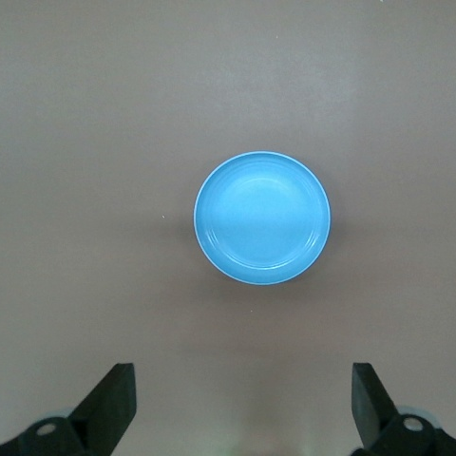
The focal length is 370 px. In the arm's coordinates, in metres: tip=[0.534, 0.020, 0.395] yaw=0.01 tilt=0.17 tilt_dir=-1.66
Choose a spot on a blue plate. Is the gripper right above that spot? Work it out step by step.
Blue plate: at (261, 214)
Spot straight below the gripper: (265, 206)
Offset right in the picture: about -0.006 m
Offset up in the picture: about -0.012 m
Picture right, in the arm's axes = (cos(yaw), sin(yaw)) = (cos(0.01), sin(0.01)) = (1.000, 0.010)
Picture up, in the arm's axes = (-sin(yaw), cos(yaw)) = (-0.010, 1.000)
Move = offset right * picture right + offset up * picture up = -0.006 * (1.000, 0.010) + (-0.012) * (-0.010, 1.000) = (-0.006, -0.012) m
Target = tip + move = (0.534, 0.020) + (-0.006, -0.012) = (0.528, 0.008) m
Distance to move = sqrt((-0.006)^2 + (-0.012)^2) = 0.013 m
Lined up (within 0.02 m)? 0.013 < 0.02, so yes
